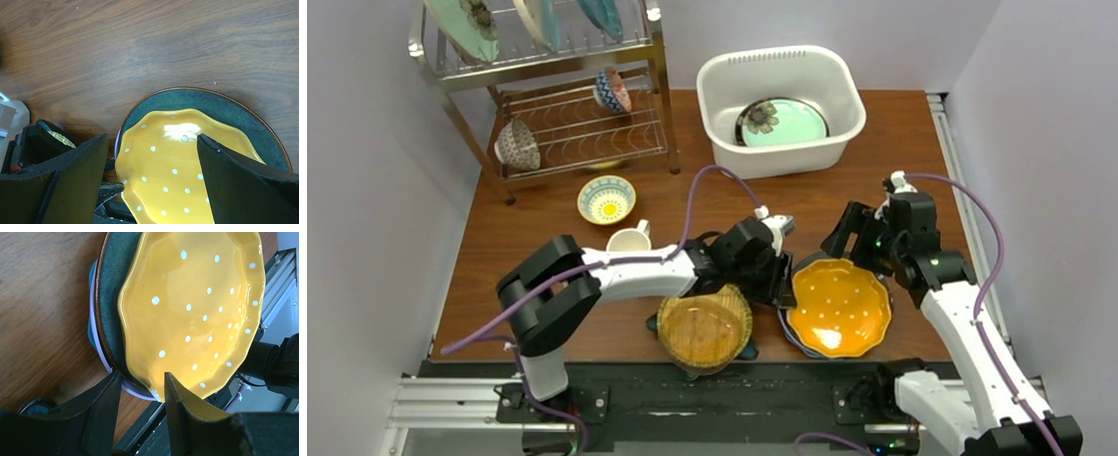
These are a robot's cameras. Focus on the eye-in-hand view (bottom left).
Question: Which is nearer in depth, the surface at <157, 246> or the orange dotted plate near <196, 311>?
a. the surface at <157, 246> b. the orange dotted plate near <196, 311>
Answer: a. the surface at <157, 246>

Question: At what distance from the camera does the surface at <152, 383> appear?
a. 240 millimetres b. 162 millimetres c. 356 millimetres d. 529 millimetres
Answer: b. 162 millimetres

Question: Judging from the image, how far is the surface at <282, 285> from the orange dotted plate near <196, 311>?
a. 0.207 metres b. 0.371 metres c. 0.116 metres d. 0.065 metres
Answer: b. 0.371 metres

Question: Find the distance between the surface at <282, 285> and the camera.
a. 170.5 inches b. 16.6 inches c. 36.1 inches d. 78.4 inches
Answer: b. 16.6 inches

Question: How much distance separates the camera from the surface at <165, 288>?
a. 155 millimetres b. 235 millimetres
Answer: a. 155 millimetres

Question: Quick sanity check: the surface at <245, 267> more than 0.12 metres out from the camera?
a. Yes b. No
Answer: a. Yes

